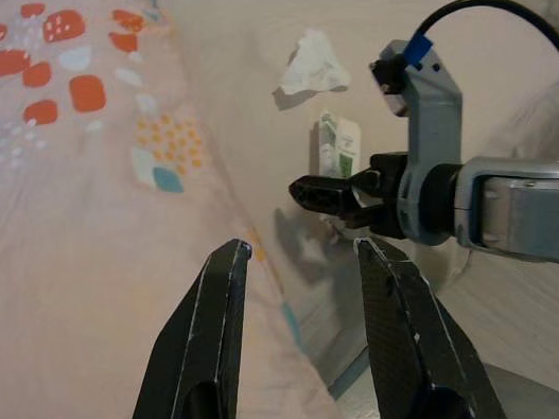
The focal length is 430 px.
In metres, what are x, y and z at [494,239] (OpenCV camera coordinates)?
(0.124, 0.018, 0.246)

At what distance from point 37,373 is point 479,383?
7.52 inches

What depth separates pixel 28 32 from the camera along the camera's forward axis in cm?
32.1

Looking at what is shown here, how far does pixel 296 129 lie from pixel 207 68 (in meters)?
0.143

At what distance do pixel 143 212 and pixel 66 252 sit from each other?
0.152ft

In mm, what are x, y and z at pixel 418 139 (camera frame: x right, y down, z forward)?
(90, -45, 277)

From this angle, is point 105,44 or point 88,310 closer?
point 88,310

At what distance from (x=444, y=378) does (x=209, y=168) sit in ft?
0.849

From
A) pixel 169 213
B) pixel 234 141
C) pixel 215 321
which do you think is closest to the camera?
pixel 215 321

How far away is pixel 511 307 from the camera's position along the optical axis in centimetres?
78.8

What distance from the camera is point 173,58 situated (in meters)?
0.372

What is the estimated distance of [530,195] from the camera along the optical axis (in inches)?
8.90

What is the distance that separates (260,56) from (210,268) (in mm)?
462

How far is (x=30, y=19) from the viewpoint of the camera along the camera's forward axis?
33.3 cm

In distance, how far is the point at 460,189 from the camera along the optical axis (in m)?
0.255

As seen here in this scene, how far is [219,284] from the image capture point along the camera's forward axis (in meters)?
0.085

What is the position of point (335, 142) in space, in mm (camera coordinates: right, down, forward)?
(54, -64, 411)

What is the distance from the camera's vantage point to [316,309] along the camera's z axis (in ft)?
1.120

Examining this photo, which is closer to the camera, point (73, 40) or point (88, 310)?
point (88, 310)

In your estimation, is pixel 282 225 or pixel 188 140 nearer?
pixel 188 140

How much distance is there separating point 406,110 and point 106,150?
0.651 feet

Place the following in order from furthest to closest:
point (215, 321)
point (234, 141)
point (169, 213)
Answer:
point (234, 141)
point (169, 213)
point (215, 321)

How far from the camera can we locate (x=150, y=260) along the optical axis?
226mm
